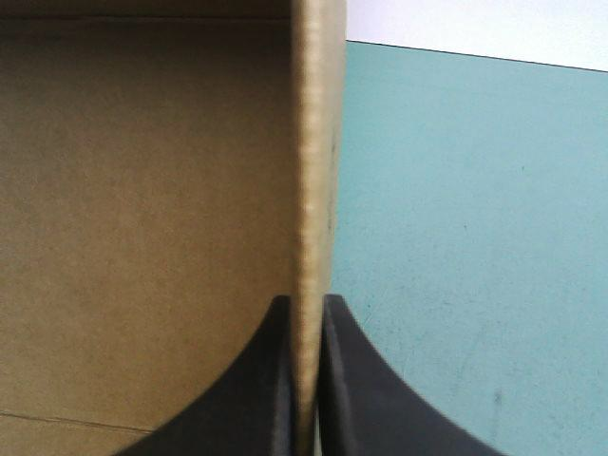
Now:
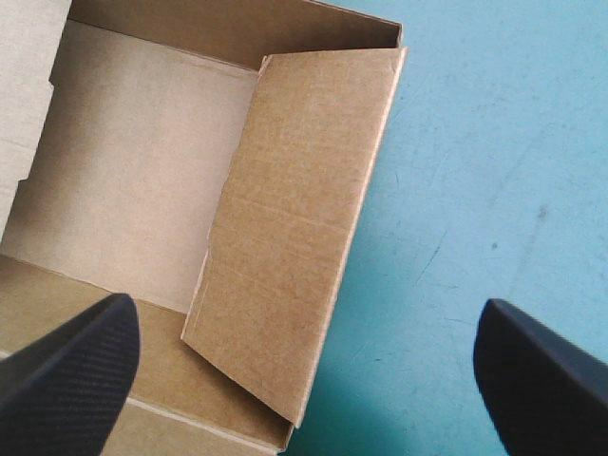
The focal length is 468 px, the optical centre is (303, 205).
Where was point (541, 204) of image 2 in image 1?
[496, 390]
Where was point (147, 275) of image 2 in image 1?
out of view
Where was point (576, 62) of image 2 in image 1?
[496, 273]
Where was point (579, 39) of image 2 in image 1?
[495, 256]
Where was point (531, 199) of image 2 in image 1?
[486, 385]
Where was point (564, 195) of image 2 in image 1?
[512, 380]
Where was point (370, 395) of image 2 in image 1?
out of view
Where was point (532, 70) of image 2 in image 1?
[465, 281]
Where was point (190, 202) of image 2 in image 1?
hidden
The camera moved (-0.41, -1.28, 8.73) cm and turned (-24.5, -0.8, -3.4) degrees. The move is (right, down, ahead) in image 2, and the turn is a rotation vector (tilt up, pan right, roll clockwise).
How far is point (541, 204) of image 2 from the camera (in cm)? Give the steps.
In image 1: (496, 390)
Lens distortion: small
With the camera's turn undone = (496, 390) rotated by (24.5, 0.8, 3.4) degrees = (484, 192)
Shift in x = 484 − 541 = -57 px
Pixels from centre = 484 − 303 = 181 px
Depth = (focal length × move right − pixels from centre × move ahead) / shift = (468 × (-0.41) − 181 × 8.73) / (-57) = (-191.88 − 1580.13) / (-57) = -1772.01 / (-57) = 31.1 cm
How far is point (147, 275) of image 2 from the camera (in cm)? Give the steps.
In image 1: out of view, so can't triangulate
Depth ≈ 32.9 cm
